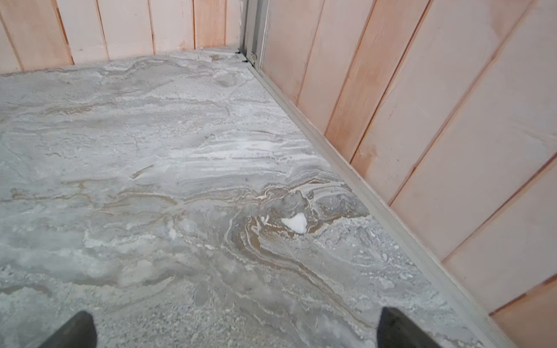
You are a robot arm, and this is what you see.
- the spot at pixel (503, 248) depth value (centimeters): 27.2
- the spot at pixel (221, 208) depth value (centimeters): 24.4
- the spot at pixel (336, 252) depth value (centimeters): 23.9
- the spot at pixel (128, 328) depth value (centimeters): 17.0
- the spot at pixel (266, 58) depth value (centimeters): 49.3
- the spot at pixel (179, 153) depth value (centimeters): 27.6
